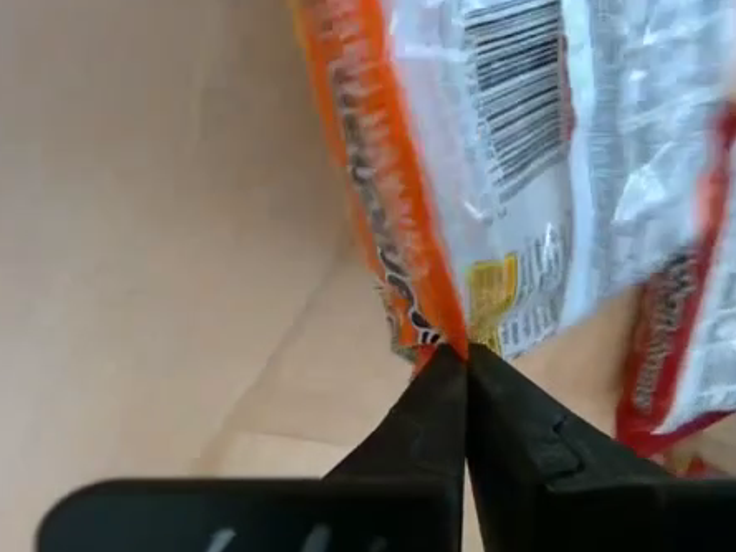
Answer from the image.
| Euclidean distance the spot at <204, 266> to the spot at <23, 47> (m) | 0.049 |
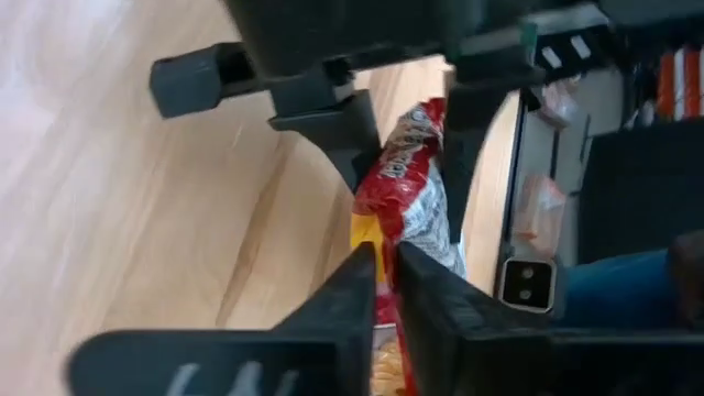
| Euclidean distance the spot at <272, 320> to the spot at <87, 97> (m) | 0.139 |
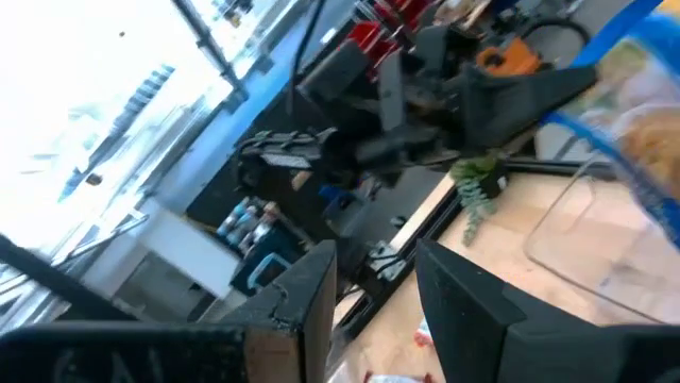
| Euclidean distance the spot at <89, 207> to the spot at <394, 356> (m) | 4.419 |
